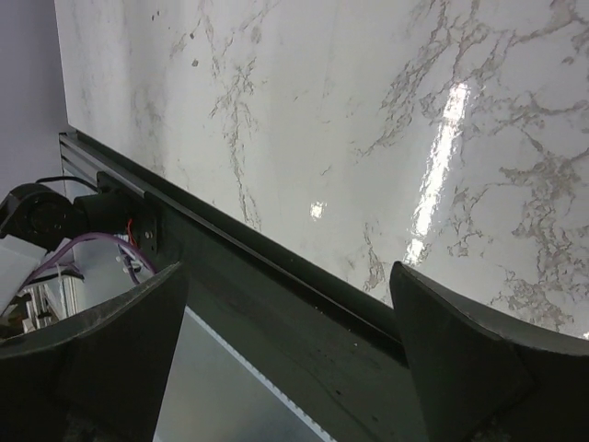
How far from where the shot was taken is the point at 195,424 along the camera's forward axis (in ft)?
1.728

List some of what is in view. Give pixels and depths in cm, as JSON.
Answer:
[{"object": "black rail", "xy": [277, 305], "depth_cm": 34.0}]

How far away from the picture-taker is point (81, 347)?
7.5cm

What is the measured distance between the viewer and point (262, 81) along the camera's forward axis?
298 mm

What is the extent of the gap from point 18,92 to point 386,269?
2.369 feet

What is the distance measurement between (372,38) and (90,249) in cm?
68.0

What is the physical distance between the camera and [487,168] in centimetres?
19.5

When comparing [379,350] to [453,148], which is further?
[379,350]

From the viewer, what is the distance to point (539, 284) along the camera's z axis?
189 mm

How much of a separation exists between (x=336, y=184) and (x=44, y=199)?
368 millimetres

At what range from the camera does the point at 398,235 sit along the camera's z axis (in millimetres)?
241

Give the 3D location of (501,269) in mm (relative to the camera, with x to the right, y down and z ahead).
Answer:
(117, 27, 200)

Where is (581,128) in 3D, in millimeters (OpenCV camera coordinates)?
(133, -43, 164)

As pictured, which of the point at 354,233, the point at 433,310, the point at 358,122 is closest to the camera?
the point at 433,310

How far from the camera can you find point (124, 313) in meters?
0.094

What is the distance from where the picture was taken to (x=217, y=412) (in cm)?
47.1

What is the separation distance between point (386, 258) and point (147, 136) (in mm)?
351

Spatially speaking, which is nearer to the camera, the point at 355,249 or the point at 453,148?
the point at 453,148
